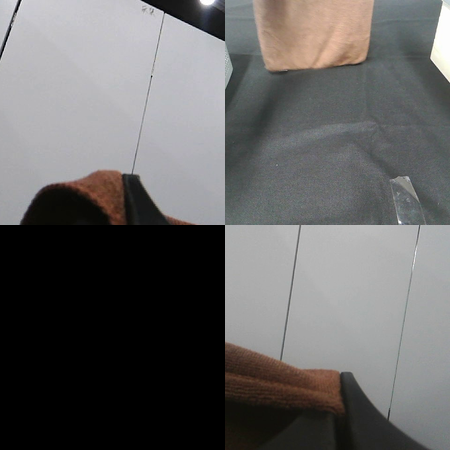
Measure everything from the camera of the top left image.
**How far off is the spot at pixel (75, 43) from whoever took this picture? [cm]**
That's 83.7 centimetres.

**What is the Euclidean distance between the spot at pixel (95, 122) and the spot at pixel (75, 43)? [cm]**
The distance is about 20.8 centimetres.

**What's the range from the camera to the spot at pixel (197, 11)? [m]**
The spot at pixel (197, 11) sits about 3.076 metres away.

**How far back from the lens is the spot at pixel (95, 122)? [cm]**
It's about 83.8 centimetres away.

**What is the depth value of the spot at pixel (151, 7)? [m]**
0.956 metres or so.

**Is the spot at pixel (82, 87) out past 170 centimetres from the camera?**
No

